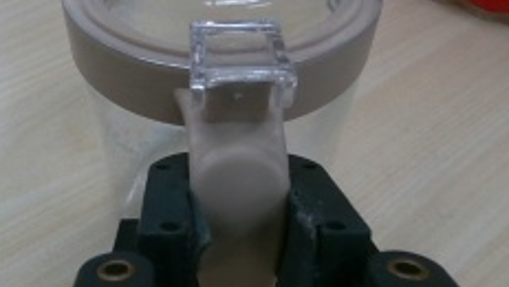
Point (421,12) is 0.0 cm above the table.
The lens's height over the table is 15.5 cm.
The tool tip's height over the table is 6.5 cm.
